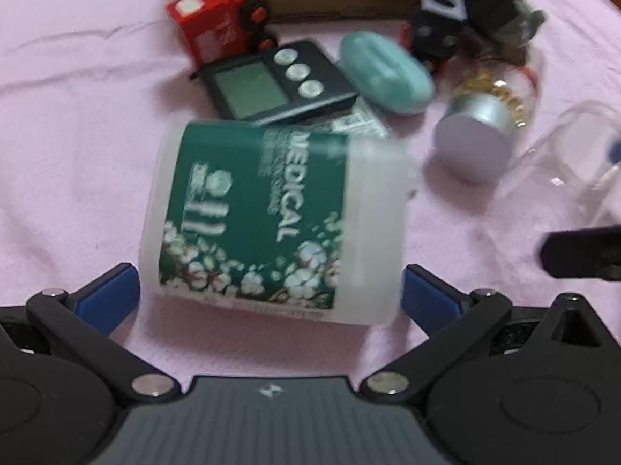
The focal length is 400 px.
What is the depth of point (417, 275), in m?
0.122
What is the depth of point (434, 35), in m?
0.195
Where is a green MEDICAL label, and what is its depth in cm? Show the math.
Location: (275, 220)
Endpoints: (246, 307), (260, 127)
Size in pixels = √((260 − 246)² + (307 − 127)²) = 181 px
Actual size ≈ 5.6 cm
Depth = focal length × actual size / size in pixels = 400 × 5.6 / 181 = 12.4 cm
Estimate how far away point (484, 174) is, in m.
0.166
